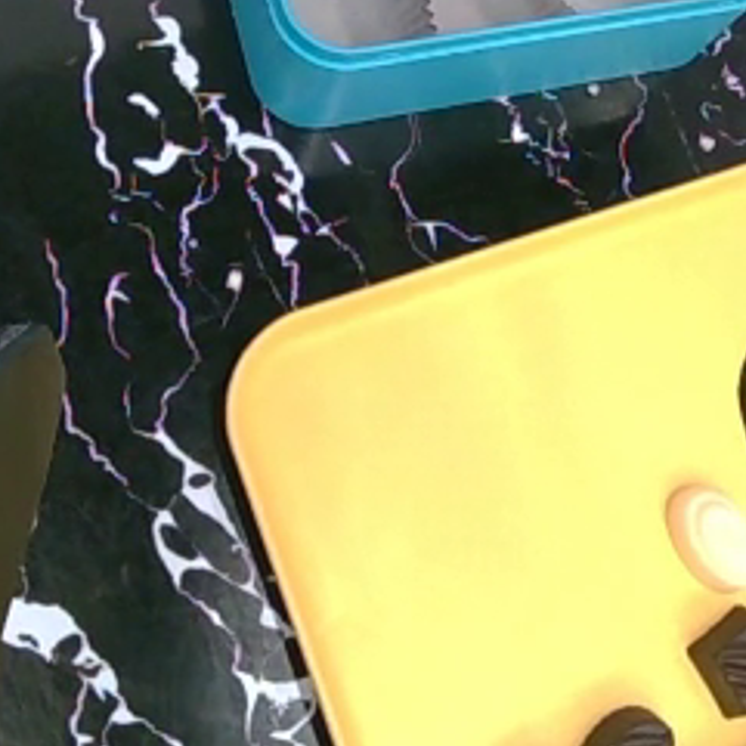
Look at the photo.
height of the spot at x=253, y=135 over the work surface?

0.000 m.

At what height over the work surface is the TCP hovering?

0.246 m.

